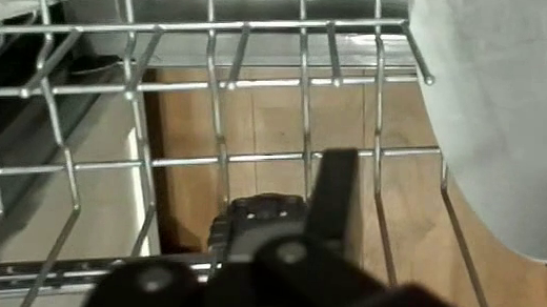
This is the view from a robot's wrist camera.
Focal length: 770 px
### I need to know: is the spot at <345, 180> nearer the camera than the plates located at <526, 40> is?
yes

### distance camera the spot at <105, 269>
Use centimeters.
43.8 centimeters

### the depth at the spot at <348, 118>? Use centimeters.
110.2 centimeters

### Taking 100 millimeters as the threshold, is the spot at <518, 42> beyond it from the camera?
yes

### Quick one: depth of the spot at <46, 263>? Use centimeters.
42.9 centimeters

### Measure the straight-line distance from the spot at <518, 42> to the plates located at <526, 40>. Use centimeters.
0.7 centimeters

